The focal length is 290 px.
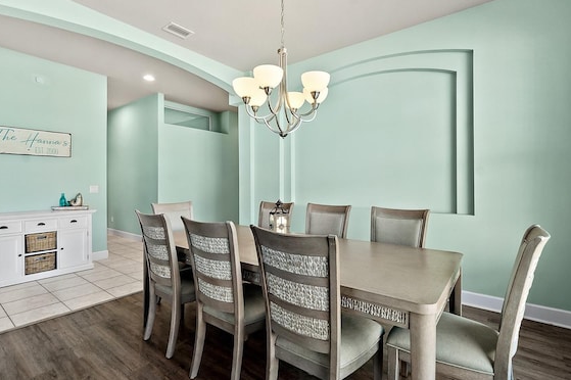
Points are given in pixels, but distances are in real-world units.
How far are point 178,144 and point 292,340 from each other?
541 centimetres

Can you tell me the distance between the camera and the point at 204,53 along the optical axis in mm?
3865

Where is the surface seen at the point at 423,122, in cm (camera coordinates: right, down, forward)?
(151, -75, 321)

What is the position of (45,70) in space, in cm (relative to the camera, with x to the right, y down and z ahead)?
(-338, -168, 415)

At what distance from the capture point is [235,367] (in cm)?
166

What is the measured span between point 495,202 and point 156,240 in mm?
2990

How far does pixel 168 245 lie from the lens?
6.66 ft

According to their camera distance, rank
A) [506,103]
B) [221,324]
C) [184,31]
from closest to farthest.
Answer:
[221,324] < [506,103] < [184,31]

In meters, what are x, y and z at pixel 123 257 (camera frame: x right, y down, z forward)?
(-2.64, 1.10, 4.83)

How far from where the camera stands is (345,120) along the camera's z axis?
379cm

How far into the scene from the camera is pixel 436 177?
124 inches

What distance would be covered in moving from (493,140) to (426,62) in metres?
1.07

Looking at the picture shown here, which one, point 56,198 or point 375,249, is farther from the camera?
point 56,198

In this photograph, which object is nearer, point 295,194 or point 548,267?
point 548,267

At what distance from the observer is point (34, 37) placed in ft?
11.4

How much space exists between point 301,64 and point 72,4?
260cm

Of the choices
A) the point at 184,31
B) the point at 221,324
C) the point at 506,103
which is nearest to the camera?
the point at 221,324

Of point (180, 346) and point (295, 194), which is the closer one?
point (180, 346)

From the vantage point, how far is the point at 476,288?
2910 millimetres

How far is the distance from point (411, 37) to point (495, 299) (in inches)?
110

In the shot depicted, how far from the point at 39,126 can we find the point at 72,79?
86cm

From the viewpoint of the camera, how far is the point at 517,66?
104 inches

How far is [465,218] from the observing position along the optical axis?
293 cm
